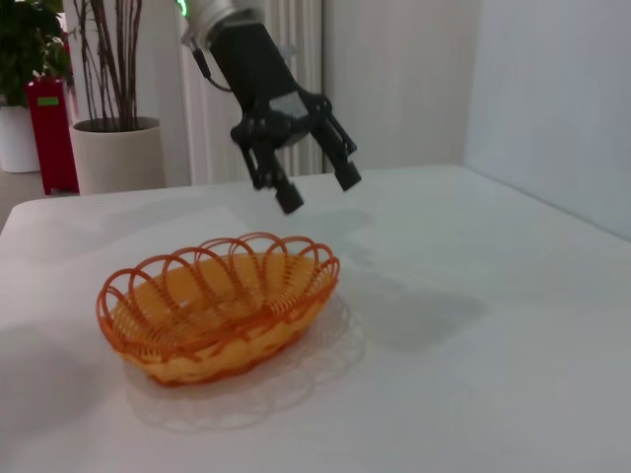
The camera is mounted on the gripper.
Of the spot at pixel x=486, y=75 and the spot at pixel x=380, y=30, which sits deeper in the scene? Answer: the spot at pixel x=380, y=30
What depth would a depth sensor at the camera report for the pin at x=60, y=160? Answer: pin not found
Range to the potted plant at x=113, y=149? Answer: about 1.982 m
